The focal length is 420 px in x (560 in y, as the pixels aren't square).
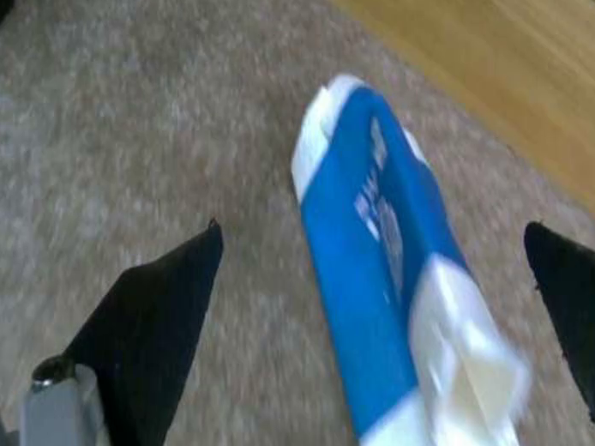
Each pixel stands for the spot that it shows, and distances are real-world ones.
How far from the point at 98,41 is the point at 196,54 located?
0.170 ft

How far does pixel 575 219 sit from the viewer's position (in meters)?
0.263

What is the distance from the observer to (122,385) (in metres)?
0.080

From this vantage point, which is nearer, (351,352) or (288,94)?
(351,352)

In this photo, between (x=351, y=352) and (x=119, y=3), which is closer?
(x=351, y=352)

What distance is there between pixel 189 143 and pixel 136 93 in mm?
35

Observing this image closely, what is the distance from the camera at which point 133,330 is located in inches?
3.40

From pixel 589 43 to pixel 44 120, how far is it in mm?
298

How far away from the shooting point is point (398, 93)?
0.276m

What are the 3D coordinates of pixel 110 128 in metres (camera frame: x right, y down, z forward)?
(-0.095, -0.036, 0.227)

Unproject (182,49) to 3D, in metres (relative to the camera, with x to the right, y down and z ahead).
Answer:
(-0.066, -0.076, 0.255)

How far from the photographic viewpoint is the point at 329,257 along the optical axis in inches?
8.08

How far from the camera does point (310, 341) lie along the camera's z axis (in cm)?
20.3

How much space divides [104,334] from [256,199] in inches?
5.71

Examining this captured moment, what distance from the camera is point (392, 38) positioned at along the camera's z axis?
0.941ft

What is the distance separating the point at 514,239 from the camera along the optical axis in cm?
25.0

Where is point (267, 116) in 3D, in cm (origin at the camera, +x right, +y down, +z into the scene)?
(-1.6, -4.6, 24.9)

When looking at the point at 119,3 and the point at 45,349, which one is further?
the point at 119,3

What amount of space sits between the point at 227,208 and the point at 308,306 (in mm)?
57

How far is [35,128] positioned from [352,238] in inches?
6.31

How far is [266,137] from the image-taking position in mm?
244
